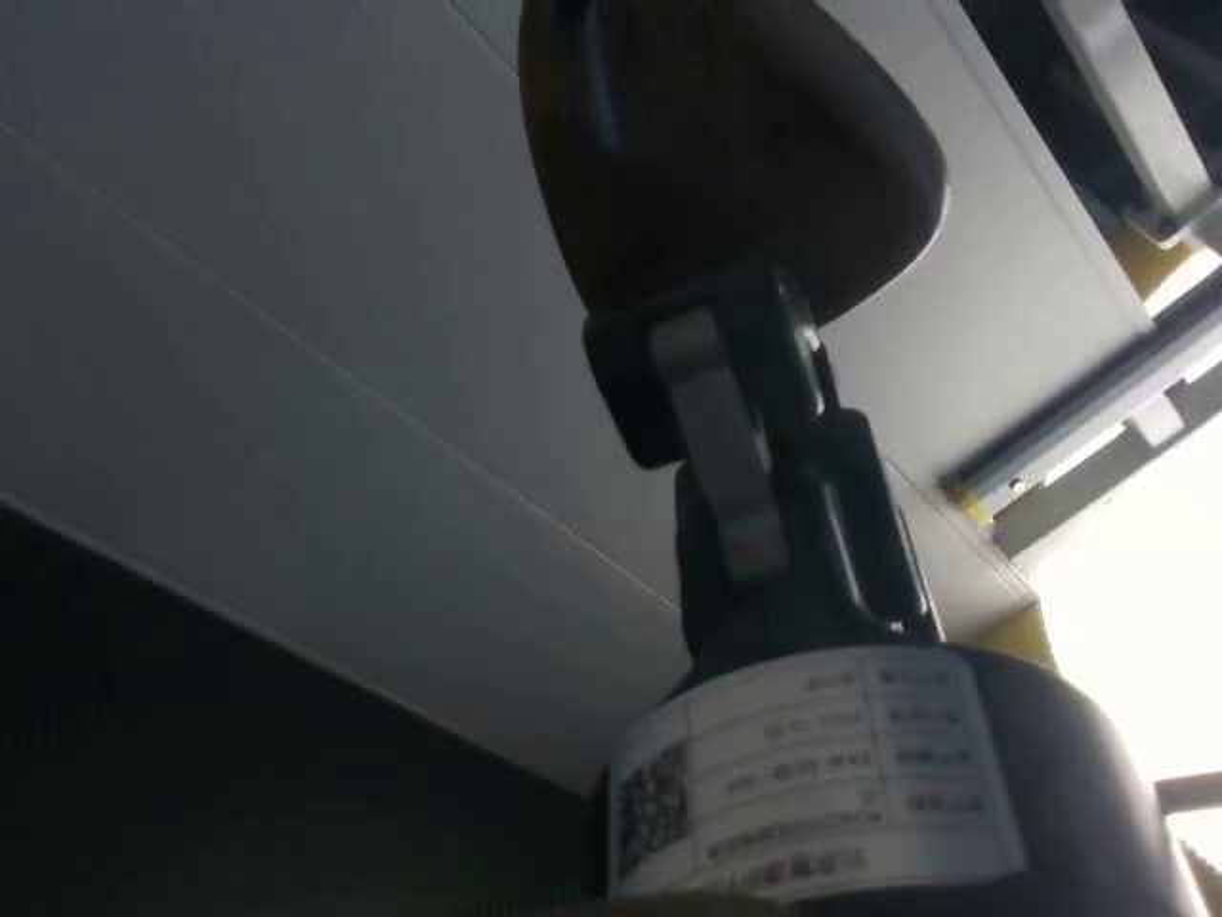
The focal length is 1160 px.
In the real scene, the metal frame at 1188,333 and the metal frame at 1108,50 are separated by 625 mm, point to point.
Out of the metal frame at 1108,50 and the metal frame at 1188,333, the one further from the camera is the metal frame at 1108,50.
